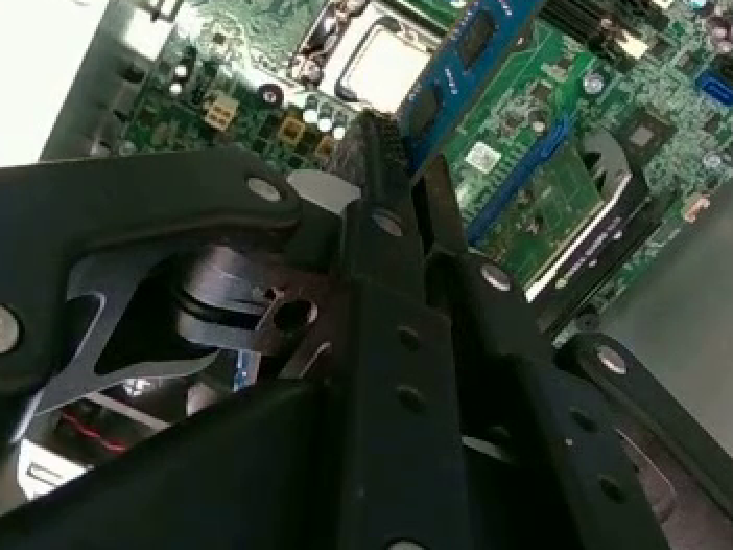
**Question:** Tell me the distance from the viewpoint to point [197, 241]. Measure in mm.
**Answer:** 104mm.

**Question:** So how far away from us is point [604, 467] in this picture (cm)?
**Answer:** 9.2cm.

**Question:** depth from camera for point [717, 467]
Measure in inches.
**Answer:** 4.4in.

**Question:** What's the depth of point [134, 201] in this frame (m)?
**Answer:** 0.099m.

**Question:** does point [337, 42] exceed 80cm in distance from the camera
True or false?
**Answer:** False.

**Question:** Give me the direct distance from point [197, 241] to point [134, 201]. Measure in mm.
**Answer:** 9mm.

